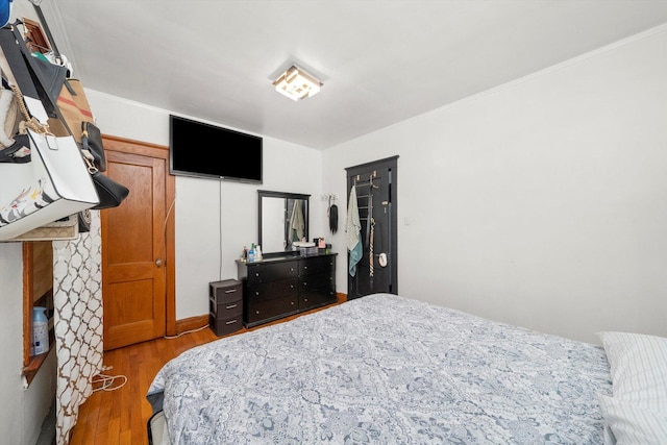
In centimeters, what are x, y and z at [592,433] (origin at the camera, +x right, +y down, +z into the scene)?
(85, 69, 78)

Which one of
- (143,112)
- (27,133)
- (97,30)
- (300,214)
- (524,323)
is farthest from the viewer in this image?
(300,214)

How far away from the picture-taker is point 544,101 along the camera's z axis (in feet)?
6.93

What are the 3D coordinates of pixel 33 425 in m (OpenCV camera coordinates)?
(-1.71, 1.16, 1.36)

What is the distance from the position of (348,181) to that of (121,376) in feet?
11.3

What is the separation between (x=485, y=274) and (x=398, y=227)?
114cm

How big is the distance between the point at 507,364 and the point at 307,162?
12.3 feet

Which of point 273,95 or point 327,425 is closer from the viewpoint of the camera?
point 327,425

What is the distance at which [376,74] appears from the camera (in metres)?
2.20

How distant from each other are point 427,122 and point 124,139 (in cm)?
346

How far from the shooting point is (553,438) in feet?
2.53

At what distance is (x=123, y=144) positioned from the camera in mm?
2588

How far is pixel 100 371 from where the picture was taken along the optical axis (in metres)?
2.11

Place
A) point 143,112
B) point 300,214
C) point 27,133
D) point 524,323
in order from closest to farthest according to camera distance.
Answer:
1. point 27,133
2. point 524,323
3. point 143,112
4. point 300,214

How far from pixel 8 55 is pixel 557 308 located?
3.43 meters

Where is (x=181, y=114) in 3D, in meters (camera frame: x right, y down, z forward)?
(-1.86, -1.33, 2.92)

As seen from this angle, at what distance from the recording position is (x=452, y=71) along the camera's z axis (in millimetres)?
2162

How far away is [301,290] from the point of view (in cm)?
358

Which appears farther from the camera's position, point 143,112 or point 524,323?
point 143,112

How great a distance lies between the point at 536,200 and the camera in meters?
2.15

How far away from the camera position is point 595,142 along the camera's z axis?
1.88 meters

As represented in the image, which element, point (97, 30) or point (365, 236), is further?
point (365, 236)

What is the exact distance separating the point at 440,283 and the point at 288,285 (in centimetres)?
201
